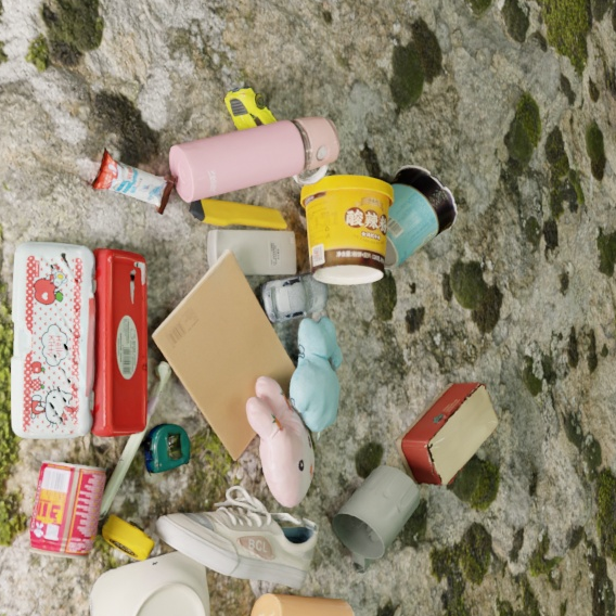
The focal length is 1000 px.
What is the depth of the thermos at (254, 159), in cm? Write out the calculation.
Edge pixels: (172, 176), (338, 135)
True span parallel to the image plane ≈ 20.0 cm
Span in the image = √((338 - 172)² + (176 - 135)²) = 171 px
Depth = focal length × true span / span in the image = 1000 × 20.0 / 171 = 117.0 cm
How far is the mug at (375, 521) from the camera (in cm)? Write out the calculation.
Edge pixels: (407, 475), (347, 549)
True span parallel to the image plane ≈ 13.1 cm
Span in the image = √((407 - 347)² + (549 - 475)²) = 95 px
Depth = focal length × true span / span in the image = 1000 × 13.1 / 95 = 137.9 cm
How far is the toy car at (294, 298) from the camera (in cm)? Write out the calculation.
Edge pixels: (261, 296), (327, 296)
True span parallel to the image plane ≈ 8.5 cm
Span in the image = 327 - 261 = 66 px
Depth = focal length × true span / span in the image = 1000 × 8.5 / 66 = 128.8 cm
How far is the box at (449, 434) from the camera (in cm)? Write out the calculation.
Edge pixels: (488, 392), (411, 475)
True span parallel to the image plane ≈ 16.8 cm
Span in the image = √((488 - 411)² + (475 - 392)²) = 113 px
Depth = focal length × true span / span in the image = 1000 × 16.8 / 113 = 148.7 cm
